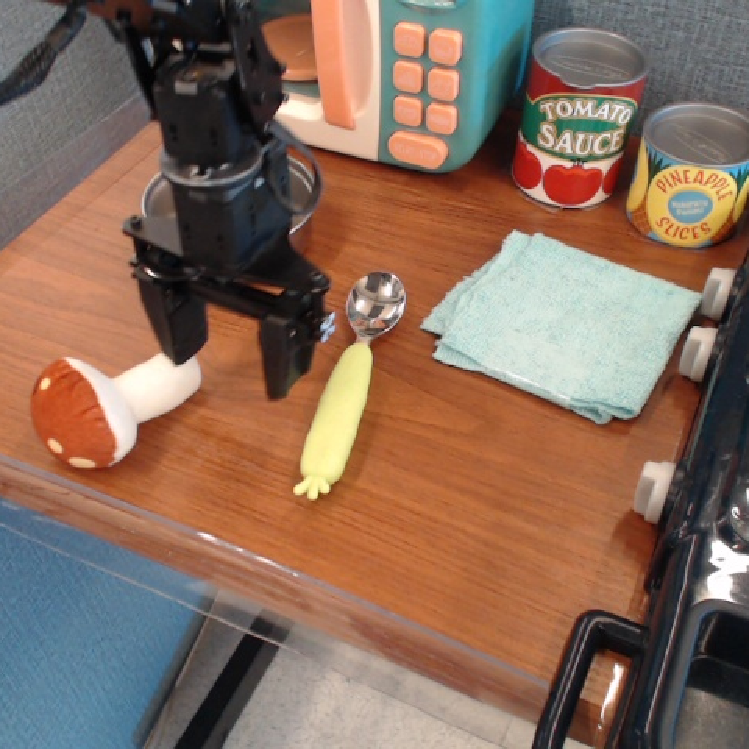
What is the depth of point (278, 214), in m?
0.405
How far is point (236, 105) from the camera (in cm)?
35.1
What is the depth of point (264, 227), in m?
0.398
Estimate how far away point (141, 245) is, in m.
0.421
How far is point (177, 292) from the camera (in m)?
0.428
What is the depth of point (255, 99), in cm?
34.7
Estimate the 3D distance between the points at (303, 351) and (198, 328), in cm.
5.8
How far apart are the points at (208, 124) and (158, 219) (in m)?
0.081
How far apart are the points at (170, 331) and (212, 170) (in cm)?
9.8
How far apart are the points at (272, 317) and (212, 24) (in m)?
0.123
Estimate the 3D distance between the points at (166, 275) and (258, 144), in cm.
7.8
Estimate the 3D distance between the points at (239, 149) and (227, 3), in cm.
6.0
